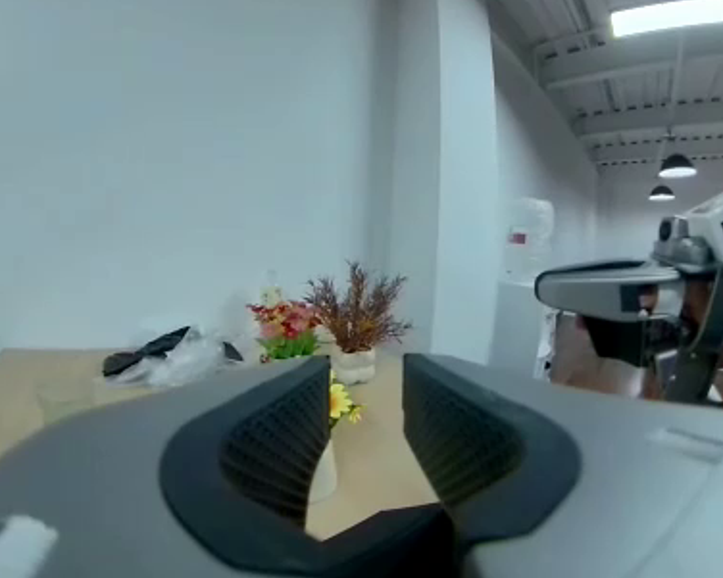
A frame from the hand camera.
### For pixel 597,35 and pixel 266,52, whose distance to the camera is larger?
pixel 597,35

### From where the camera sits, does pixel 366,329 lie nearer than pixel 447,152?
yes

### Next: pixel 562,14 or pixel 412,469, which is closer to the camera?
pixel 412,469

